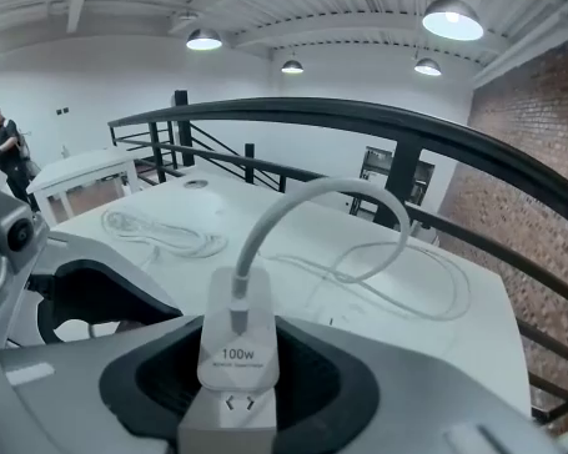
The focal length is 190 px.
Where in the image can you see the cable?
(286, 203)

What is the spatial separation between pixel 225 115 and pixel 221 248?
63.5 cm

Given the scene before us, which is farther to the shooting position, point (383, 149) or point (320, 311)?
point (383, 149)

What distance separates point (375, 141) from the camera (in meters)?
4.04

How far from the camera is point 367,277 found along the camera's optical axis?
230 millimetres

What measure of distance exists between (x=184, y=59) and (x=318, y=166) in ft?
12.99

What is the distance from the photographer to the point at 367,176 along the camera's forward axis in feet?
15.83

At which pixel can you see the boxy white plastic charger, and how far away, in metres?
[237,343], 0.087 metres

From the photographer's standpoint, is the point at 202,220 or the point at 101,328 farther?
the point at 202,220

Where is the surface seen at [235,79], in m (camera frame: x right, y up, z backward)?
(-1.023, 3.602, -3.734)

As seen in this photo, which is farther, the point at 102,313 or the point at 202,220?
the point at 202,220

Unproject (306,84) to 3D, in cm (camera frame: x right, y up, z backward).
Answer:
(70.4, 357.1, -412.6)

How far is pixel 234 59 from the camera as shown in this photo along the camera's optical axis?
11.293 feet

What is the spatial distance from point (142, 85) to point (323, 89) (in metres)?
3.97

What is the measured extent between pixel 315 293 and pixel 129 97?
4.09 metres

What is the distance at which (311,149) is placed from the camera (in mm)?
4713

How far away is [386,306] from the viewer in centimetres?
20.4

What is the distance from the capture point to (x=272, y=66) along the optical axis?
4247 millimetres

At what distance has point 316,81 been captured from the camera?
13.138 ft
